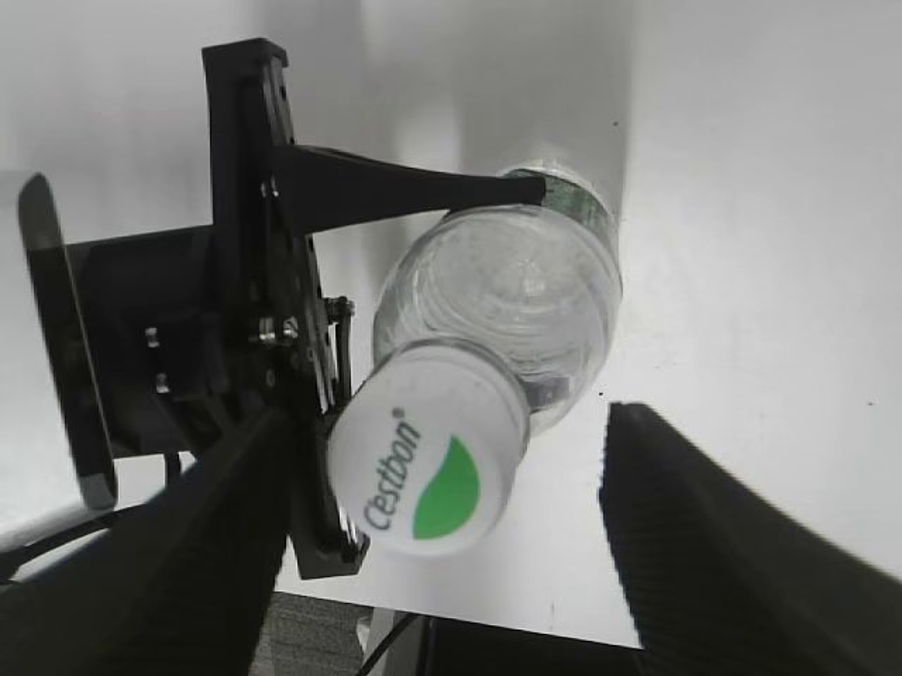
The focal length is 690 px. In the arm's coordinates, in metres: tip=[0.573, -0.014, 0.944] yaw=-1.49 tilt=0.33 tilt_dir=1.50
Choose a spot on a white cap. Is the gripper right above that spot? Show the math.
White cap: pixel (427, 444)
Spot straight below the gripper: (447, 457)
Error right in the image ≈ -0.002 m
Error up in the image ≈ 0.006 m
Image right, in the arm's axes = (cos(yaw), sin(yaw)) = (cos(-1.49), sin(-1.49)) = (0.081, -0.997)
Image up, in the arm's axes = (-sin(yaw), cos(yaw)) = (0.997, 0.081)
Move = error right · image right + error up · image up = -0.002 · (0.081, -0.997) + 0.006 · (0.997, 0.081) = (0.006, 0.002) m
Target = tip + move = (0.573, -0.014) + (0.006, 0.002) = (0.579, -0.012) m
Length of the move = √(0.006² + 0.002²) = 0.006 m
Lined up (within 0.02 m)? 0.006 < 0.02, so yes
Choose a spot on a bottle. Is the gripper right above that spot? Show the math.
Bottle: pixel (493, 327)
Spot straight below the gripper: (447, 457)
Error right in the image ≈ -0.002 m
Error up in the image ≈ 0.007 m
Image right, in the arm's axes = (cos(yaw), sin(yaw)) = (cos(-1.49), sin(-1.49)) = (0.081, -0.997)
Image up, in the arm's axes = (-sin(yaw), cos(yaw)) = (0.997, 0.081)
Move = error right · image right + error up · image up = -0.002 · (0.081, -0.997) + 0.007 · (0.997, 0.081) = (0.007, 0.003) m
Target = tip + move = (0.573, -0.014) + (0.007, 0.003) = (0.580, -0.011) m
Length of the move = √(0.007² + 0.003²) = 0.008 m
Lined up (within 0.02 m)? 0.008 < 0.02, so yes
